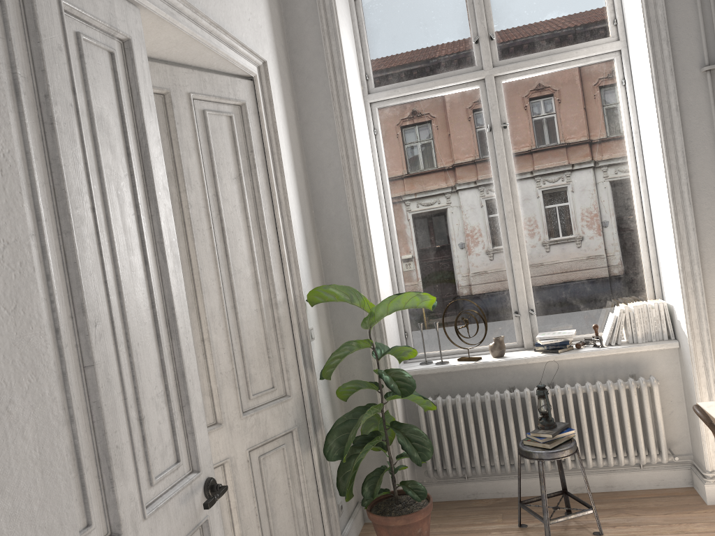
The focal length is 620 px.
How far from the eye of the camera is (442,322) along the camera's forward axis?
4348 millimetres

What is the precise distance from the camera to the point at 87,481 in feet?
5.62

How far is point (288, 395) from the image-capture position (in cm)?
336

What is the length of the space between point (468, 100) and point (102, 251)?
3.10 meters

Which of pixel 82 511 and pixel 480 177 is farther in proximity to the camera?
pixel 480 177

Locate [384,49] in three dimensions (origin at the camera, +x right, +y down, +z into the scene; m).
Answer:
(0.19, -1.60, 4.44)

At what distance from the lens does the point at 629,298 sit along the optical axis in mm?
4174

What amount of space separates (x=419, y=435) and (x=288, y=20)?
2751 millimetres

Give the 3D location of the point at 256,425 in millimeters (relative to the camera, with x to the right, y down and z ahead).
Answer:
(-511, 771, 3137)

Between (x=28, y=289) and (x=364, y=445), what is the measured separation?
238cm

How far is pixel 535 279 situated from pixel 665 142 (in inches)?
47.4

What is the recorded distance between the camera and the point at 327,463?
11.6 feet

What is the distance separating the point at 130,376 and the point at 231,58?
177cm

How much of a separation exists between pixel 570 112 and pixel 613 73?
356 millimetres

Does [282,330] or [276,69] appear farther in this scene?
[276,69]

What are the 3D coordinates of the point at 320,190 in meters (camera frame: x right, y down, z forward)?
(-0.25, -0.54, 4.08)

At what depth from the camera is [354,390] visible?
3702 mm

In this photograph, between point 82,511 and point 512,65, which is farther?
point 512,65

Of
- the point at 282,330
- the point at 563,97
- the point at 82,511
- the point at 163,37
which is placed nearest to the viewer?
the point at 82,511

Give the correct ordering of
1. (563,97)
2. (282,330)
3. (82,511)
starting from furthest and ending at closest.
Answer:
(563,97), (282,330), (82,511)

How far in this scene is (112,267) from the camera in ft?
6.50

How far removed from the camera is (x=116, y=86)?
215cm

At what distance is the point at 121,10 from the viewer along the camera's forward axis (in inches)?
87.2
